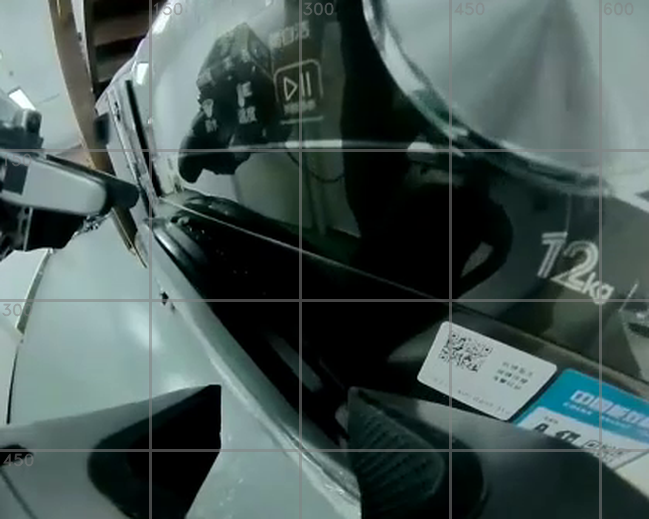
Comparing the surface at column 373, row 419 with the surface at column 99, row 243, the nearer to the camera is the surface at column 373, row 419.
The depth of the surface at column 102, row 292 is 1.23 metres.
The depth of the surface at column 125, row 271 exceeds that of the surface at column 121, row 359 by 0.62 metres.
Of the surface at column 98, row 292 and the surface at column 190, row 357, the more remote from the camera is the surface at column 98, row 292.
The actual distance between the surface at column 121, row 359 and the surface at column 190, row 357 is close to 0.41 metres.
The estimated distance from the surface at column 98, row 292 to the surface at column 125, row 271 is 0.28 metres.
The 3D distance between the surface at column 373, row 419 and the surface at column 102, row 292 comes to 2.00 metres.
